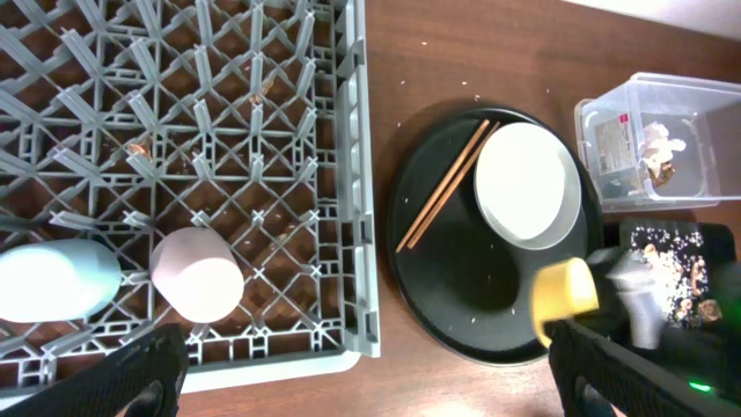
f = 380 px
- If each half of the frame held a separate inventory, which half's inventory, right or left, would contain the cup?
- left
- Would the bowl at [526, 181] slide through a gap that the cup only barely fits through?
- no
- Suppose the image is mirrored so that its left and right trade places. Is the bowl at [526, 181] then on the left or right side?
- left
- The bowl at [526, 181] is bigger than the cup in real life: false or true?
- true
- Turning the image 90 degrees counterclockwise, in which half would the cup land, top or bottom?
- bottom
